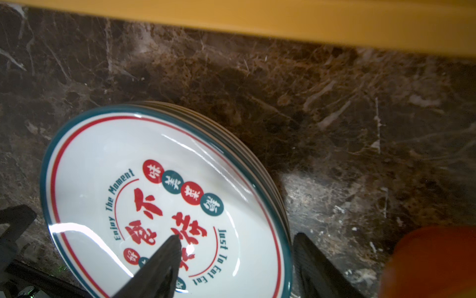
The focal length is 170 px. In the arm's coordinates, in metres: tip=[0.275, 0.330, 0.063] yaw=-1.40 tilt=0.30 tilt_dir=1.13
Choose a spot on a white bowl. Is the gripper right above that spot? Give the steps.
White bowl: pixel (134, 172)
Where the gripper would land: (243, 219)
Offset right in the picture ≈ -0.085 m
Offset up in the picture ≈ 0.023 m
Picture right, in the arm's axes = (cos(yaw), sin(yaw)) = (cos(-1.40), sin(-1.40)) = (0.170, -0.985)
Picture up, in the arm's axes = (-sin(yaw), cos(yaw)) = (0.985, 0.170)
Move = offset right × picture right + offset up × picture up = -0.085 × (0.170, -0.985) + 0.023 × (0.985, 0.170) = (0.008, 0.088) m
New position = tip + move = (0.275, 0.330) + (0.008, 0.088) = (0.283, 0.418) m
Length of the move = √(0.008² + 0.088²) = 0.088 m
Lined up (within 0.02 m)? 0.088 ≥ 0.02, so no
